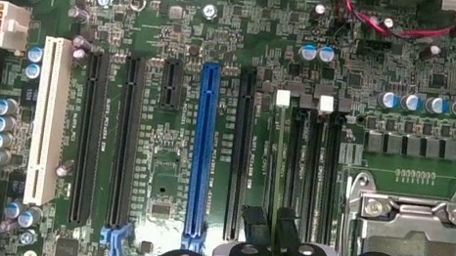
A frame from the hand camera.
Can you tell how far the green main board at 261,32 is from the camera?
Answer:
21.3 cm
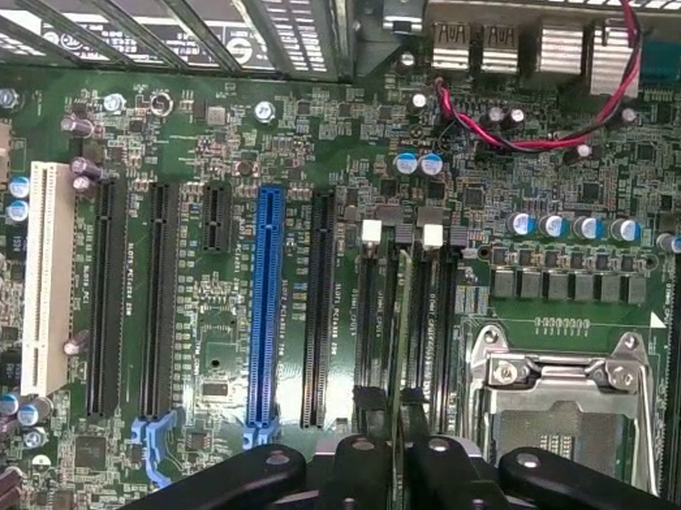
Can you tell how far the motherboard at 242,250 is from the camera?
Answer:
20.0 cm
